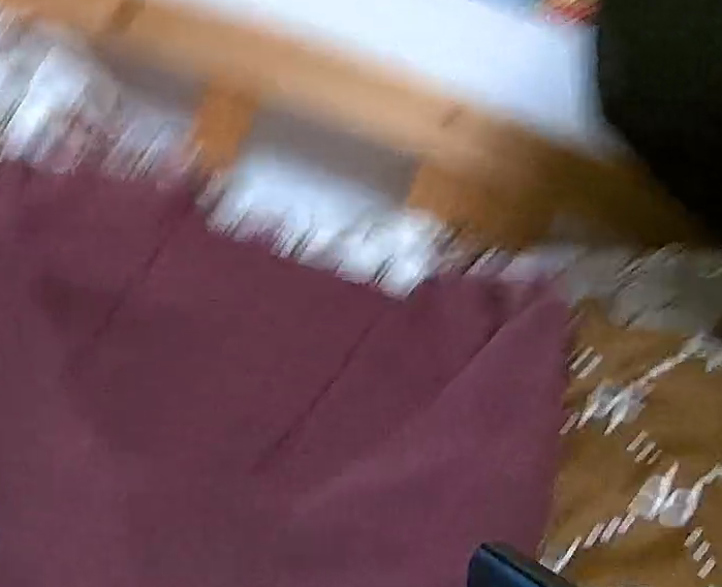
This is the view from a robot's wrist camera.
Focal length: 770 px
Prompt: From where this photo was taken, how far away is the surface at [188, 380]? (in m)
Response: 0.408

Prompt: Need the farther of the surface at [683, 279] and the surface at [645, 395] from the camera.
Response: surface at [683, 279]

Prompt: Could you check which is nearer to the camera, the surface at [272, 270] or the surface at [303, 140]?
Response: surface at [272, 270]

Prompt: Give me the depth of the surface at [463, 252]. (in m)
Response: 0.616

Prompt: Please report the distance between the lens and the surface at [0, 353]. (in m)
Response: 0.379

